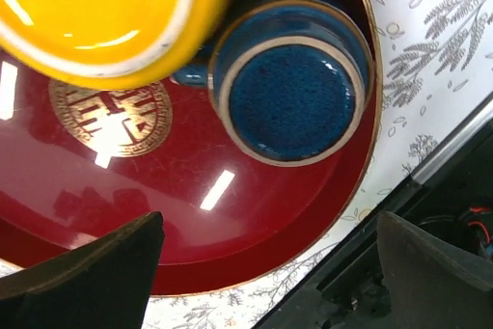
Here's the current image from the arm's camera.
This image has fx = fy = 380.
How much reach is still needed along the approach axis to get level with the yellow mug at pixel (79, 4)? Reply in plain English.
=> Approx. 24 mm.
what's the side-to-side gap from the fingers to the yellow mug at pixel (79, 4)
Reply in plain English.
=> Best guess: 54 mm to the left.
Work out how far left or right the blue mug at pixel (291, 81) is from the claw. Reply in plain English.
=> 8 mm to the right, approximately.
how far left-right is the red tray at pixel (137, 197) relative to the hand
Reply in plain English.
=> 93 mm to the left to line up with the red tray at pixel (137, 197).
